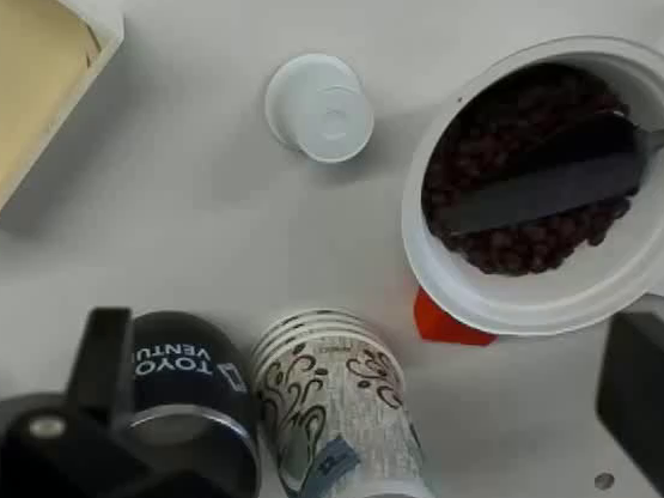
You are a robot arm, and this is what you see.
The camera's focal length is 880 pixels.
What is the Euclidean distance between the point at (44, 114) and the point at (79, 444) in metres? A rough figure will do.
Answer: 0.34
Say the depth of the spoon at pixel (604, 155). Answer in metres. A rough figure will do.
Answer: 0.47
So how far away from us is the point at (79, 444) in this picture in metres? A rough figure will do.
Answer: 0.11
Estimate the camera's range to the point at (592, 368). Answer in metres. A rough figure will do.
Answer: 0.57
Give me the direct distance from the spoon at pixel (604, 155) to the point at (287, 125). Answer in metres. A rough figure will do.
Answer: 0.17
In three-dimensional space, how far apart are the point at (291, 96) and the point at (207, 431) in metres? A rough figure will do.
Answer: 0.16
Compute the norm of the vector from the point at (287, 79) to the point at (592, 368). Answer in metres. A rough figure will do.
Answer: 0.27
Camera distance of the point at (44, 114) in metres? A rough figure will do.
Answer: 0.42
